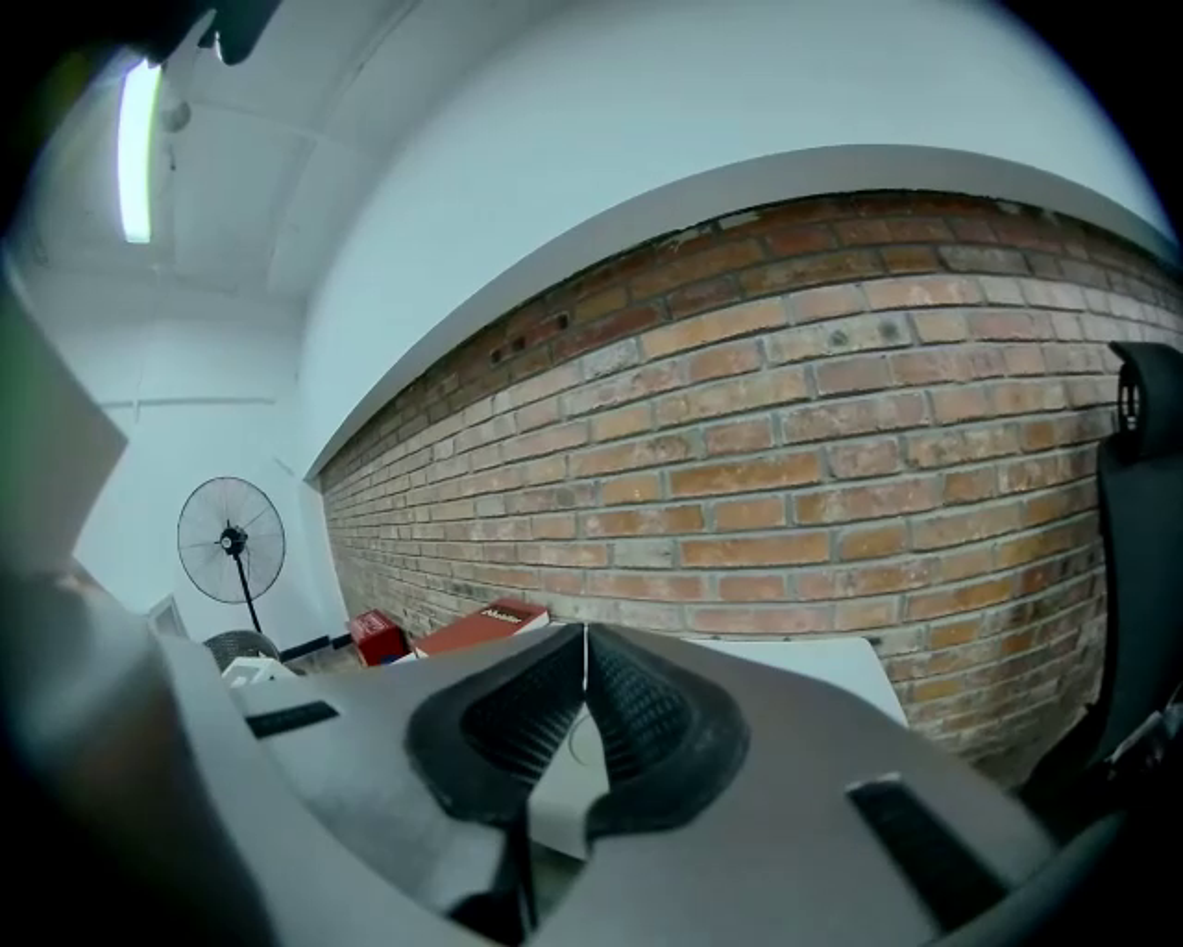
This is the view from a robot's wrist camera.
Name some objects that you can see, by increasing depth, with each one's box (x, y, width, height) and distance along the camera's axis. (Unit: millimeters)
- red cardboard box: [414, 597, 135, 60]; 527 mm
- red cardboard box: [348, 610, 62, 56]; 914 mm

